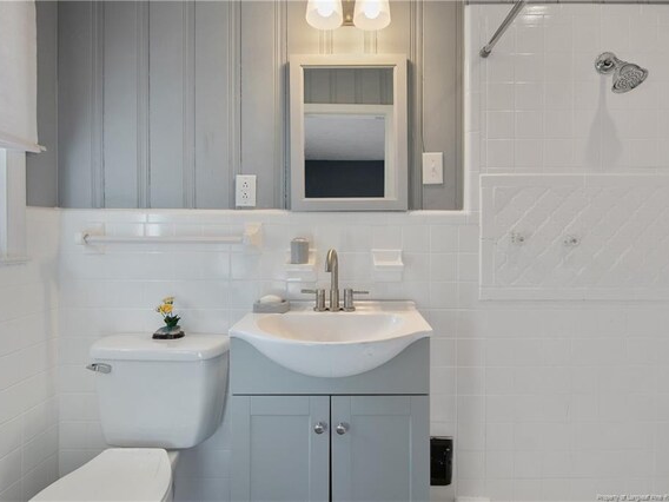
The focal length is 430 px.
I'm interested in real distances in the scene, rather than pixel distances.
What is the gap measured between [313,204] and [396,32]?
730 mm

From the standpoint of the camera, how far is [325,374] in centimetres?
121

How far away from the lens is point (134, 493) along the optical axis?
4.02 ft

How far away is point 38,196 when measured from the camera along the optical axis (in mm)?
1582

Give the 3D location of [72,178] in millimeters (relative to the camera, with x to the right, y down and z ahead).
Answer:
(-1007, -279, 1683)

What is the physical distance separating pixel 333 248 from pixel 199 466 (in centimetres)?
98

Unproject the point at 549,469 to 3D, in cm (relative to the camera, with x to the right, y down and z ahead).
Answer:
(81, 82, 160)

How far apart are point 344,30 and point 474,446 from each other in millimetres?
1652

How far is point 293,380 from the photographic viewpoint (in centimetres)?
127

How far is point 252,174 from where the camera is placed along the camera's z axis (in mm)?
1659

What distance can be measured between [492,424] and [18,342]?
67.2 inches

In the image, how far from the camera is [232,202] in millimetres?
1667

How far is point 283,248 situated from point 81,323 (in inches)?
32.4

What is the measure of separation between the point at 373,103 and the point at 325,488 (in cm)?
131

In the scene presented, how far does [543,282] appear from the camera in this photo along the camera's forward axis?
1.59 metres

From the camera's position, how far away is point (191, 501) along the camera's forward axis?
1668 millimetres

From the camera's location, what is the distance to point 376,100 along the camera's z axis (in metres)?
1.61

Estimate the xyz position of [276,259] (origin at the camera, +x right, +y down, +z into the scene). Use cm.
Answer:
(-22, 3, 165)
